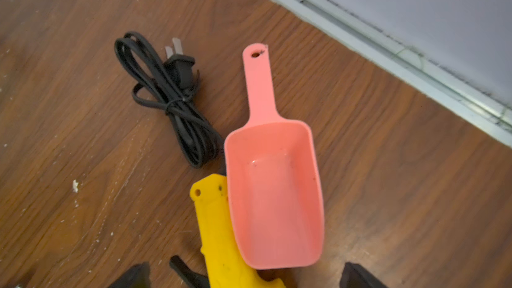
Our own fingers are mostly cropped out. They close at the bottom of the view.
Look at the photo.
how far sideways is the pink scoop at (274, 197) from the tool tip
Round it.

Right: 2 cm

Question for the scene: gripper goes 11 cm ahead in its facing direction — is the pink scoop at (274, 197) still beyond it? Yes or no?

No

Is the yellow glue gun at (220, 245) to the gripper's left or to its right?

Left

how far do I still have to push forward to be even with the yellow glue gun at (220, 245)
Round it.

About 3 cm

